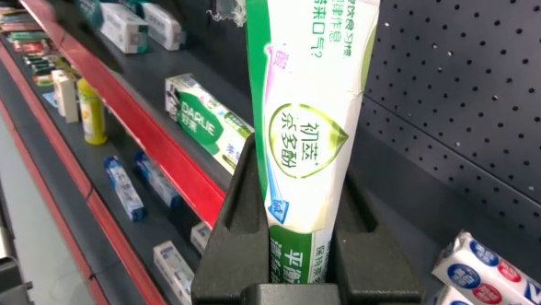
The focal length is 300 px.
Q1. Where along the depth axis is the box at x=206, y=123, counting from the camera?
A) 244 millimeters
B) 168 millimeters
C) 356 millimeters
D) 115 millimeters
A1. C) 356 millimeters

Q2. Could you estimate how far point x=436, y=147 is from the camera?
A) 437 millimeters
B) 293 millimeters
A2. A) 437 millimeters

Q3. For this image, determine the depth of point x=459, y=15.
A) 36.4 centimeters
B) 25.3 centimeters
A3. A) 36.4 centimeters

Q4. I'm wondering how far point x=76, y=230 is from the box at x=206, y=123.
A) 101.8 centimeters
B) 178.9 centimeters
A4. A) 101.8 centimeters

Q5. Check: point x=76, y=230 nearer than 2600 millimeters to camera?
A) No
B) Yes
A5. B) Yes

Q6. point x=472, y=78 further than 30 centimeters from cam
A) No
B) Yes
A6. B) Yes

